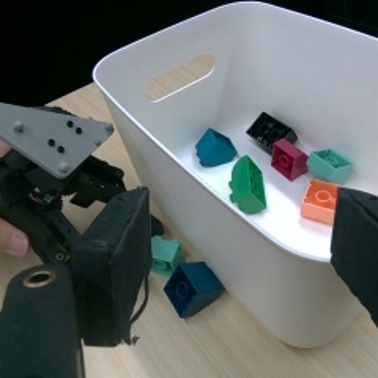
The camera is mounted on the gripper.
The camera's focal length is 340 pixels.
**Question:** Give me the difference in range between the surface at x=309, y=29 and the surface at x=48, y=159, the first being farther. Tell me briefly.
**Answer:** Roughly 6.2 cm farther from the camera.

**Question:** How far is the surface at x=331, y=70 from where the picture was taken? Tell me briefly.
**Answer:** About 29.2 cm from the camera.

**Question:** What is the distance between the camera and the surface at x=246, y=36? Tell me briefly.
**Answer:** Around 34.5 cm.

